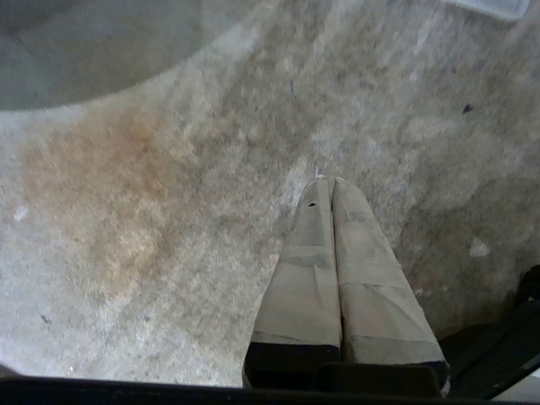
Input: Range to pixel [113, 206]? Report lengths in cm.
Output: 57 cm, roughly.
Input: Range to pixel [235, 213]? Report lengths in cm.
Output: 55 cm, roughly.
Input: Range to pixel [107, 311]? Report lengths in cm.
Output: 58 cm, roughly.
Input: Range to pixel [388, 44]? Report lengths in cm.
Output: 50 cm, roughly.
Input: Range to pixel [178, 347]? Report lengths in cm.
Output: 58 cm, roughly.
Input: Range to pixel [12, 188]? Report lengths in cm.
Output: 58 cm, roughly.
